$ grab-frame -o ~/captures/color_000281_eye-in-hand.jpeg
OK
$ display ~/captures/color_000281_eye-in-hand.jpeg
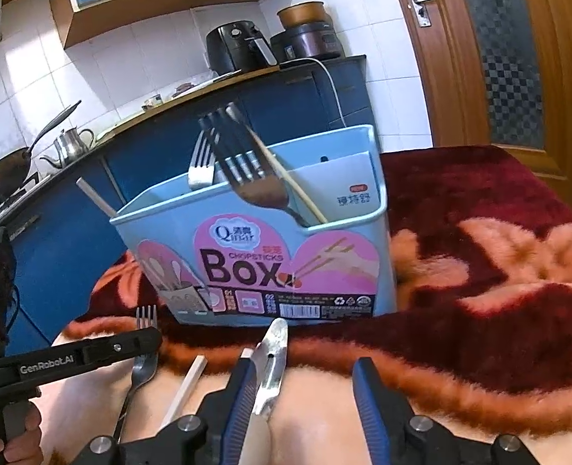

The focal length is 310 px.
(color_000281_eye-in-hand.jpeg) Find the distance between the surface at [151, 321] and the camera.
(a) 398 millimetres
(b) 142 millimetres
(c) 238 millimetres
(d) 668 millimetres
c
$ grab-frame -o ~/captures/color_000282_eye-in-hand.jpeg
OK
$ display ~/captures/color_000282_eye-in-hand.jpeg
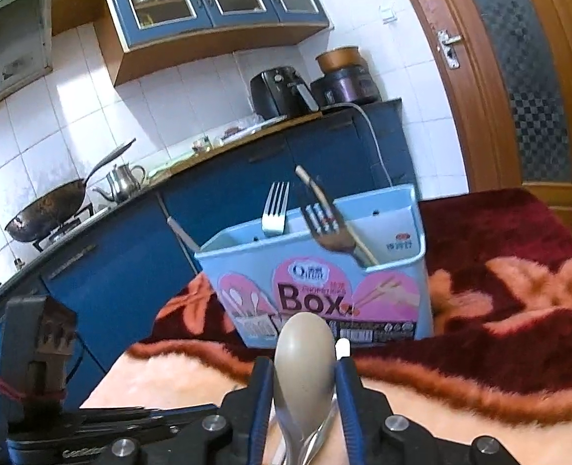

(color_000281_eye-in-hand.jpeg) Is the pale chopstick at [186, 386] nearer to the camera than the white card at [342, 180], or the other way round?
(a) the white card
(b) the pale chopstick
b
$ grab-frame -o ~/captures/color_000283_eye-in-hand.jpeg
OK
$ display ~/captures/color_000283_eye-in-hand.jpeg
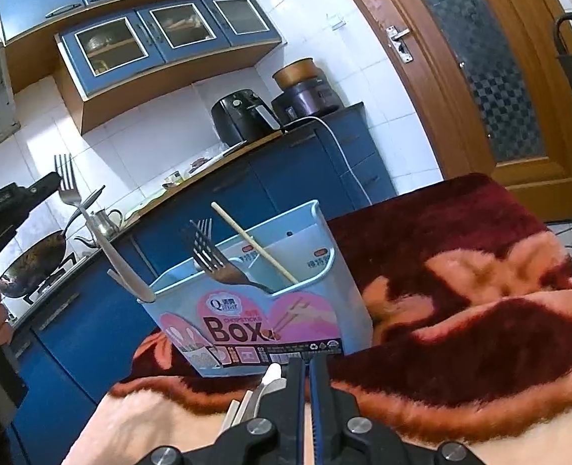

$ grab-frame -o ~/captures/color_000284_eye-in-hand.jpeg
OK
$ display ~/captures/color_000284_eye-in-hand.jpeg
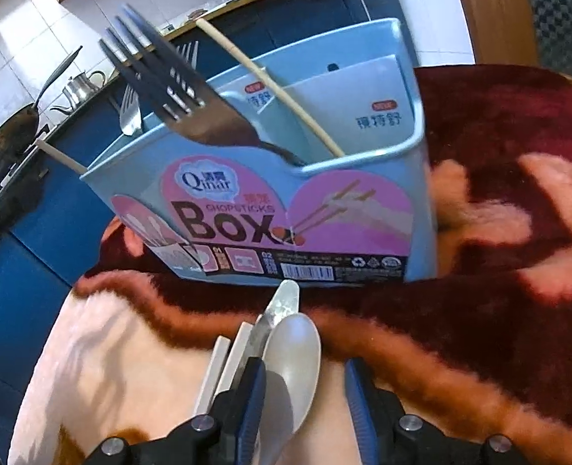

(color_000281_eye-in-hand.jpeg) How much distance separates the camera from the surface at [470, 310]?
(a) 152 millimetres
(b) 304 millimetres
a
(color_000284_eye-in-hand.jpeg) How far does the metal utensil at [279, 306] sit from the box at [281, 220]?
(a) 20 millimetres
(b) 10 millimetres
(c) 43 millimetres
c
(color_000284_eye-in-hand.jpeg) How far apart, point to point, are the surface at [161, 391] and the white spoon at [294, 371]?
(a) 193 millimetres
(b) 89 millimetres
b
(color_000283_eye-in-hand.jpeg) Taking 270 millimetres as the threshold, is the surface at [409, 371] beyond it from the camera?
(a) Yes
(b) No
b
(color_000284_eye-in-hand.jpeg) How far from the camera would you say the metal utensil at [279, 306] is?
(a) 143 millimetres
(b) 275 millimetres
a
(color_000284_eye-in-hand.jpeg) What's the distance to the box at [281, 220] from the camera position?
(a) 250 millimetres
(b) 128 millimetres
b
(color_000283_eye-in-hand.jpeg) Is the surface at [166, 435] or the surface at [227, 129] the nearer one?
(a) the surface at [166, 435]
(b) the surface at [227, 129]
a
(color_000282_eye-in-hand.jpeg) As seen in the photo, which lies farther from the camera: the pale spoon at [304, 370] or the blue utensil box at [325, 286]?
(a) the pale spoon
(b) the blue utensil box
b
